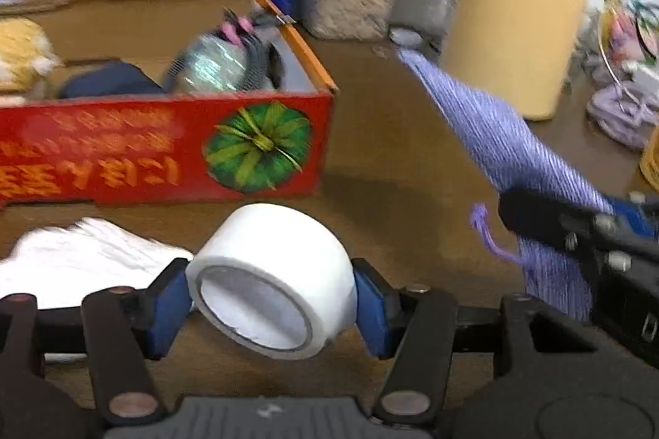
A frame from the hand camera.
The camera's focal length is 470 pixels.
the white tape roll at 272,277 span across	5 centimeters
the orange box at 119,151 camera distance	23 centimeters
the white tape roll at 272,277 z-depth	12 centimeters
